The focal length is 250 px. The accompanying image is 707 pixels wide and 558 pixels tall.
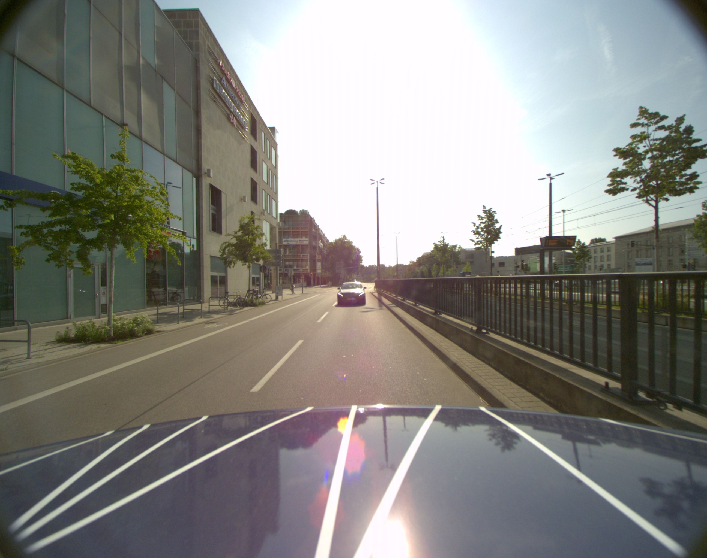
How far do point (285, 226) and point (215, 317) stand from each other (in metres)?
64.4

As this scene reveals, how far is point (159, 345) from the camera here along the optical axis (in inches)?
286

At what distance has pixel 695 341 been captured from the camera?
5.69 metres

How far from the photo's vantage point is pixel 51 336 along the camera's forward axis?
8.15 meters

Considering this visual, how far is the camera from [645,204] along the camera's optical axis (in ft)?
25.2

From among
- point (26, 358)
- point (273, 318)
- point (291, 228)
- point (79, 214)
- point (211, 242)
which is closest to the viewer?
point (26, 358)

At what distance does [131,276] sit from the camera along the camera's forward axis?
40.8 feet

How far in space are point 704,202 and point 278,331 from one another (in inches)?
1177

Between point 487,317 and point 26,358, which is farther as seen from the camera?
point 26,358

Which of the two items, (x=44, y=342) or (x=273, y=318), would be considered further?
(x=273, y=318)

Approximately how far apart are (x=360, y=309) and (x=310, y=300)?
30.8ft

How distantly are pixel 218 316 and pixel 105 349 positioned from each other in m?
5.85

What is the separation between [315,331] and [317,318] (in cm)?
313

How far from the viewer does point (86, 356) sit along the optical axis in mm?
6191

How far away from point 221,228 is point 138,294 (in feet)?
29.5

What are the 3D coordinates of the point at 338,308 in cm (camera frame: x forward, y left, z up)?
(1477, 99, -160)

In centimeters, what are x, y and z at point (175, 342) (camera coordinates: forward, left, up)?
(768, 555, -187)

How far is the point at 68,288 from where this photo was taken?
9.71 m

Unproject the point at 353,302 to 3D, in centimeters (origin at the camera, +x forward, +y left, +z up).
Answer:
(1531, 9, -128)

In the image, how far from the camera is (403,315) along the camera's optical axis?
10.0 m

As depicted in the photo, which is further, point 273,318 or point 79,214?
point 273,318

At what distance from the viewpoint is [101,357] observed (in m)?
6.23

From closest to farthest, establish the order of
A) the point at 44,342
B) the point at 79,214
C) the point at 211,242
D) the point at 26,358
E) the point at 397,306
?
the point at 26,358 < the point at 79,214 < the point at 44,342 < the point at 397,306 < the point at 211,242
